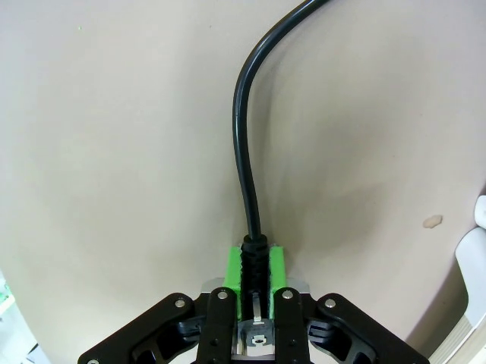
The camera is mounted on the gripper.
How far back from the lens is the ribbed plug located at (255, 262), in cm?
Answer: About 13.5 centimeters from the camera.
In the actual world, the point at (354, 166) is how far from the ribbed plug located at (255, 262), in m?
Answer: ~0.073 meters
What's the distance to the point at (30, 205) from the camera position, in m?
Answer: Its depth is about 0.161 meters.
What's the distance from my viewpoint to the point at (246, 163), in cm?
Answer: The camera is 13.3 centimeters from the point at (246, 163).
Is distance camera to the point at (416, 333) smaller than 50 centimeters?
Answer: Yep.
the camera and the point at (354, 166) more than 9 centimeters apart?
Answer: Yep.
